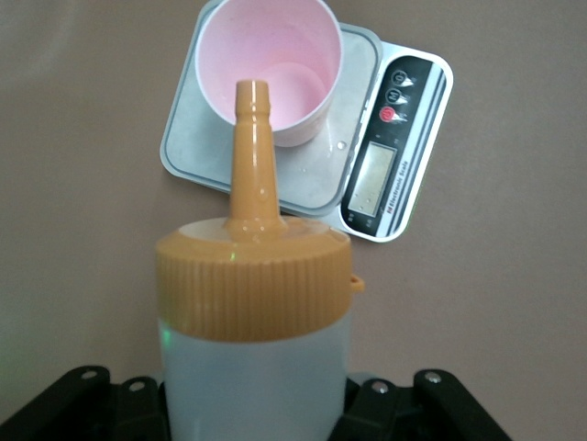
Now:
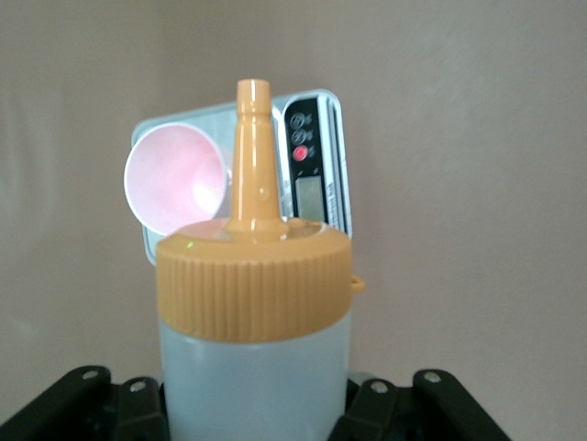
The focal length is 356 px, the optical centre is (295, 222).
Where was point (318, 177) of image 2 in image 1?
[394, 150]
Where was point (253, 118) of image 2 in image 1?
moved
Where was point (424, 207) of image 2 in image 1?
[488, 231]
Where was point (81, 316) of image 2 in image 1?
[42, 192]
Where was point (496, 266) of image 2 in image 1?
[536, 325]
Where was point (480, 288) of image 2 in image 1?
[509, 341]
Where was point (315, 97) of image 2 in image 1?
[430, 63]
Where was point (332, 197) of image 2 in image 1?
[401, 177]
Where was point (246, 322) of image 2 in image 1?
moved
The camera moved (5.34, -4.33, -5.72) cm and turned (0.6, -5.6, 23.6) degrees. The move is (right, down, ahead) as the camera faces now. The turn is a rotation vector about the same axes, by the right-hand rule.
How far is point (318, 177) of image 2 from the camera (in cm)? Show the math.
Match in image 1: (394, 150)
Lens distortion: small
Without the rotation = (394, 150) rotated by (-0.6, 5.6, -23.6) degrees = (393, 110)
Disparity in x = 393 - 318 = 75 px
Pixels from centre = 393 - 295 = 98 px
Depth = (focal length * move right - pixels from centre * move ahead) / disparity = (356 * 5.34 - 98 * (-5.72)) / 75 = (1901.04 - (-560.56)) / 75 = 2461.6 / 75 = 32.8 cm
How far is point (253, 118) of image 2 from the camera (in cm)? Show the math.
Match in image 1: it moved, so can't triangulate
Depth: about 8.3 cm
